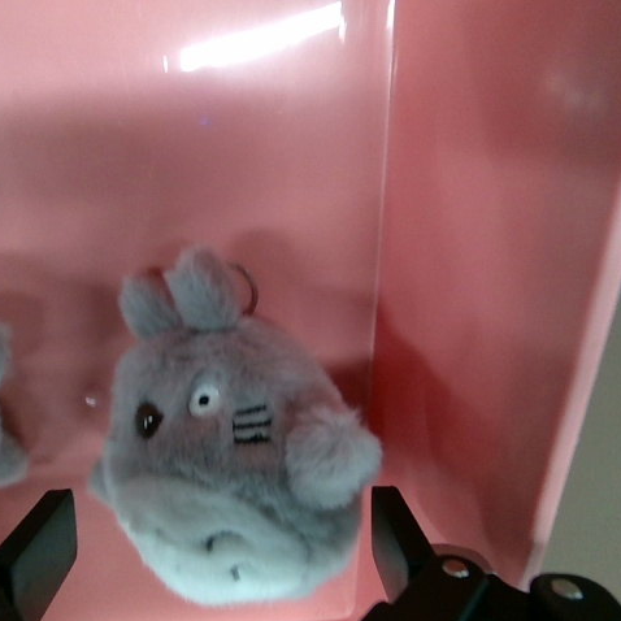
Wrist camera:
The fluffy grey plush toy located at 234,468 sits 13.5 cm from the camera.
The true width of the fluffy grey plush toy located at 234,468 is 7.3 cm.
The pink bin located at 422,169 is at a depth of 13.7 cm.
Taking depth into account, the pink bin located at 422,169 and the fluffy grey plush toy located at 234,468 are 9.6 cm apart.
